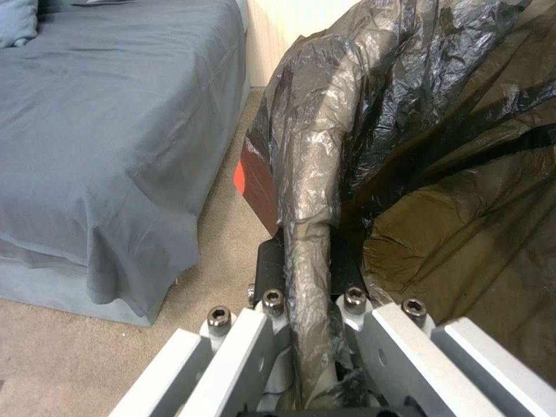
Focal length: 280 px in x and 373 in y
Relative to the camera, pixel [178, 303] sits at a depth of 606 millimeters.
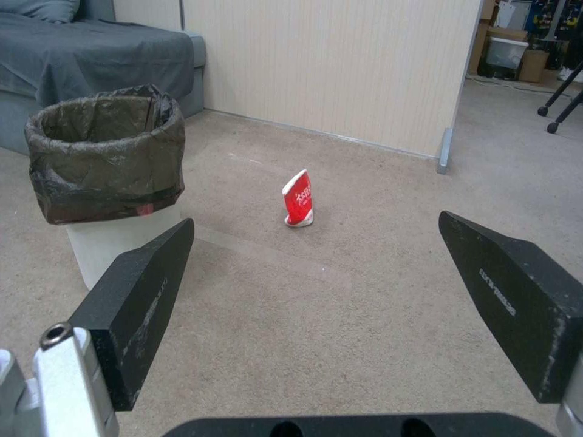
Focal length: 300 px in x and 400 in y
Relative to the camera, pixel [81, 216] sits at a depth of 466 millimeters.
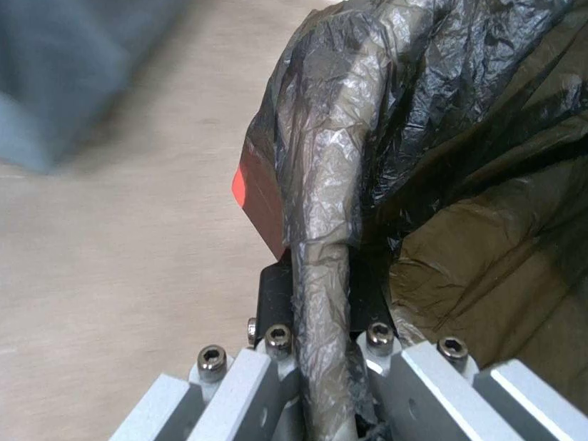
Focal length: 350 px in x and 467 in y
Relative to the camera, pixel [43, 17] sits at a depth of 405 millimeters.
